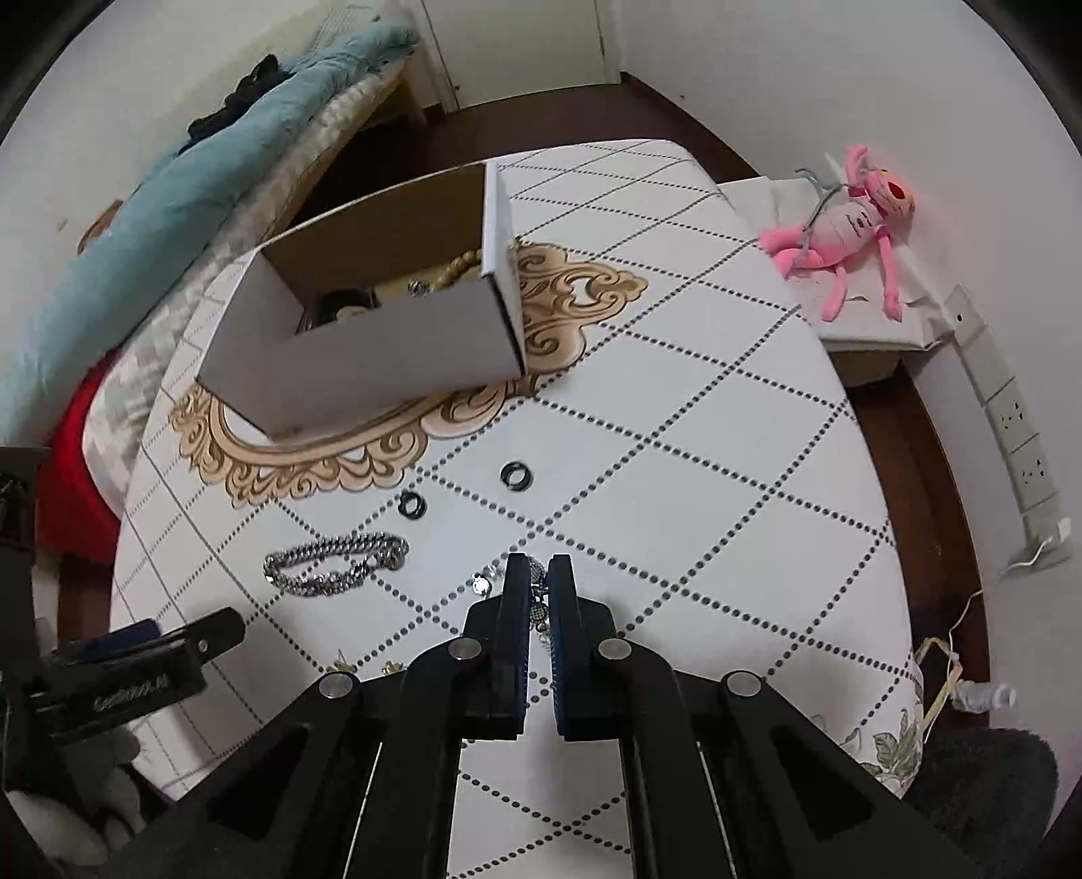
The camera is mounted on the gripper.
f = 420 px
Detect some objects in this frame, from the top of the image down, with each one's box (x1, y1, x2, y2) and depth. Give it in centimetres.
1. white cardboard box: [198, 163, 525, 437]; 17.9 cm
2. black ring: [500, 461, 534, 492]; 19.2 cm
3. black ring: [398, 490, 427, 520]; 19.6 cm
4. silver chain bracelet: [264, 533, 409, 597]; 18.1 cm

